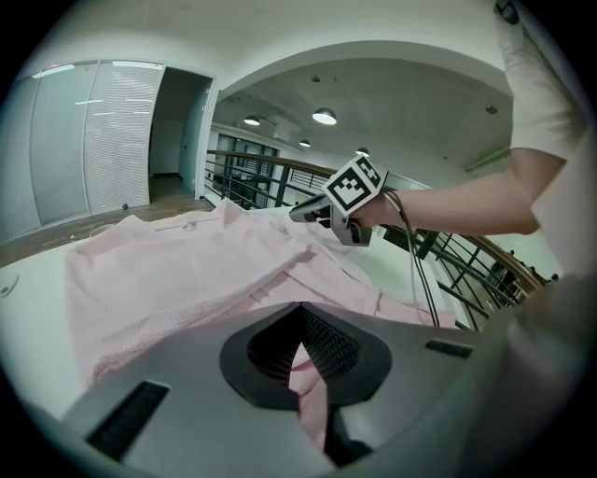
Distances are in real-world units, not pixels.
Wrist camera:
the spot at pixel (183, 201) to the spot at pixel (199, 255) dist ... 294.4 cm
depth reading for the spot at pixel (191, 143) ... 188.2 cm
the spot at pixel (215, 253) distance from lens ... 23.2 cm
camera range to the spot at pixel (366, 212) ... 23.3 cm
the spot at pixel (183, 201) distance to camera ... 217.6 cm
